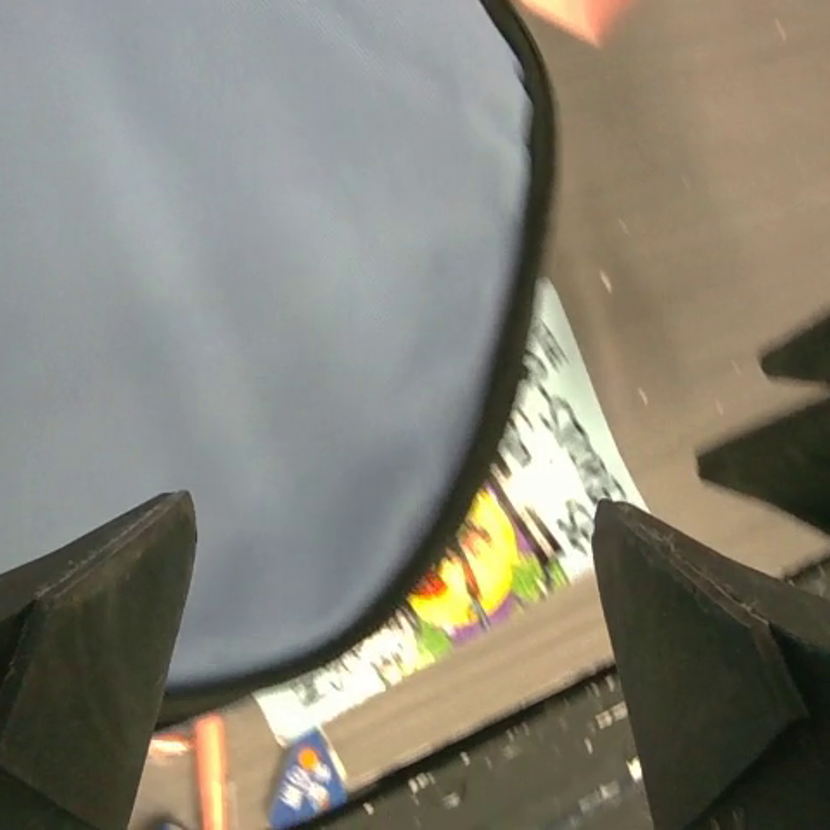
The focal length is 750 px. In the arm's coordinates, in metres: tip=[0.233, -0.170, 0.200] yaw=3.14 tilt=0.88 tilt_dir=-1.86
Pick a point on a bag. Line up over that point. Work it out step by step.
Bag: at (102, 258)
Where the gripper would land: (282, 457)
Offset right in the picture ~ -0.058 m
Offset up in the picture ~ 0.068 m
Picture right, in the arm's axes = (cos(yaw), sin(yaw)) = (cos(3.14), sin(3.14)) = (-1.000, 0.002)
Picture up, in the arm's axes = (-sin(yaw), cos(yaw)) = (-0.002, -1.000)
Move = offset right * picture right + offset up * picture up = -0.058 * (-1.000, 0.002) + 0.068 * (-0.002, -1.000) = (0.058, -0.068) m
New position = tip + move = (0.233, -0.170) + (0.058, -0.068) = (0.291, -0.238) m
Length of the move = sqrt(0.058**2 + (-0.068)**2) = 0.089 m
Lined up already (within 0.02 m)? 0.089 >= 0.02, so no
